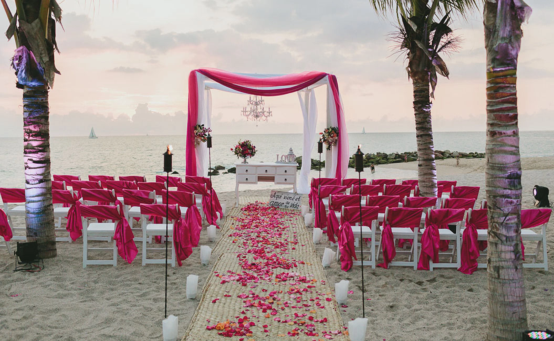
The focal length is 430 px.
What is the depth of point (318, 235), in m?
7.02
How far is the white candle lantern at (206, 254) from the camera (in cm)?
573.8
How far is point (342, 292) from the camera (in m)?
4.39
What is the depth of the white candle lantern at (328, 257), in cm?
567.2
